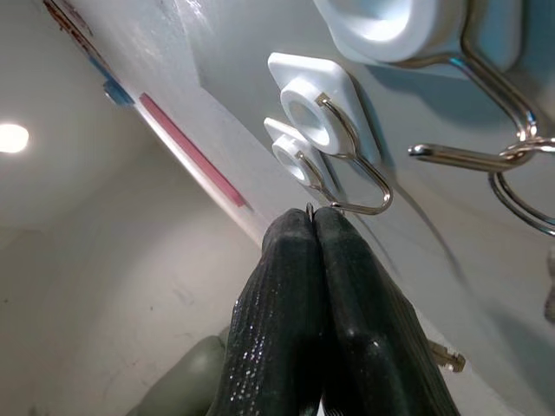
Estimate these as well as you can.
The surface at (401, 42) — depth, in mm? Roughly 63 mm
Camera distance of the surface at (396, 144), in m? Roughly 0.107 m
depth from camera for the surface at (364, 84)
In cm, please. Roughly 9.8 cm
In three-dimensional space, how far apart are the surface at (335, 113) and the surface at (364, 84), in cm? Roughly 1.4 cm
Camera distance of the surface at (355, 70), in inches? Roughly 3.8 in
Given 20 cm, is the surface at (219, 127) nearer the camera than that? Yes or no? No
